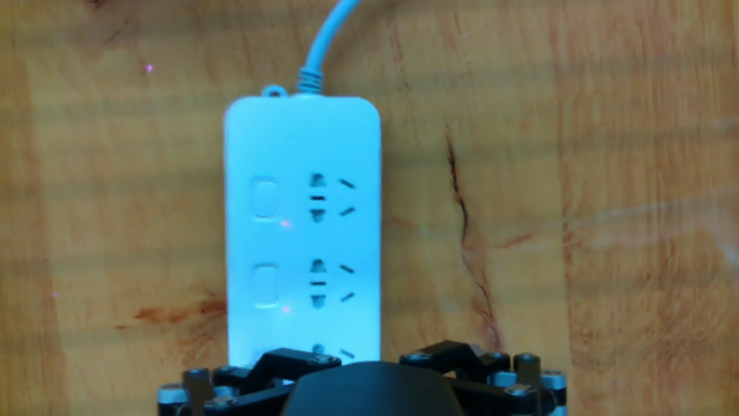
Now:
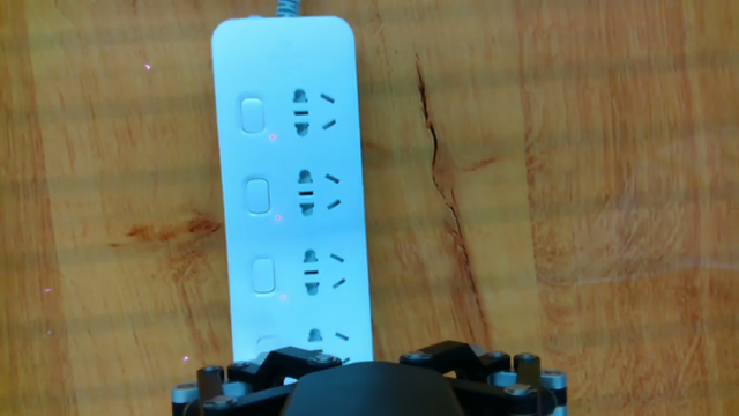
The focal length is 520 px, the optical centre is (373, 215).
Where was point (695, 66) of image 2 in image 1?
out of view
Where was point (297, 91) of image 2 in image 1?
[315, 175]
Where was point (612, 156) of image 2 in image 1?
[656, 233]
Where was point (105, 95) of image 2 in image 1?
[112, 169]
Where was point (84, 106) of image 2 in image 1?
[90, 181]
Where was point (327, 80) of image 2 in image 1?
[347, 163]
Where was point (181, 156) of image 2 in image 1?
[194, 234]
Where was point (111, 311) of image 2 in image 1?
[120, 396]
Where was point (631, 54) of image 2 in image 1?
[679, 123]
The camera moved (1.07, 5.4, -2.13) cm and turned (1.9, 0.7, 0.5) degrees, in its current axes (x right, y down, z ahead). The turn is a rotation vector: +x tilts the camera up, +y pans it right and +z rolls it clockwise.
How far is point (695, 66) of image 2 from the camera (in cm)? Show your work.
Match in image 1: out of view, so can't triangulate
Depth ≈ 31.6 cm
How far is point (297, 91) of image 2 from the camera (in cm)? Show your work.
Match in image 1: (315, 175)
Lens distortion: small
Without the rotation = (315, 175) rotated by (-1.9, -0.7, -0.5) degrees = (308, 193)
Parallax in y = 193 - 91 = 102 px
Pixels from centre = 193 - 215 = -22 px
Depth = (focal length * move down - pixels from centre * move ahead) / parallax = (520 * 5.4 - (-22) * (-2.13)) / 102 = (2808 - 46.86) / 102 = 2761.14 / 102 = 27.1 cm
